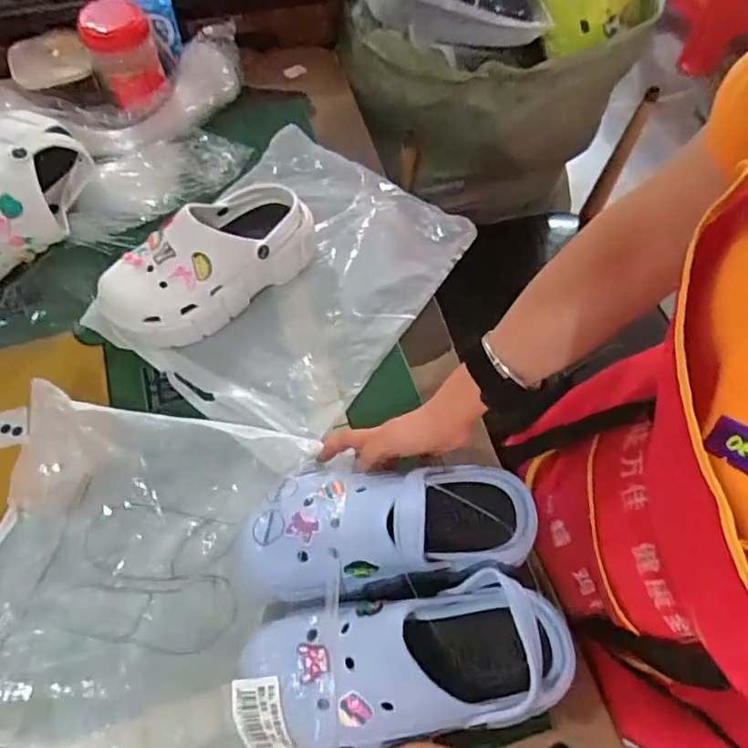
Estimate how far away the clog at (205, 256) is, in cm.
66.5
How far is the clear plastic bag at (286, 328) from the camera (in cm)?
72.3
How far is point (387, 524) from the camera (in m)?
0.45
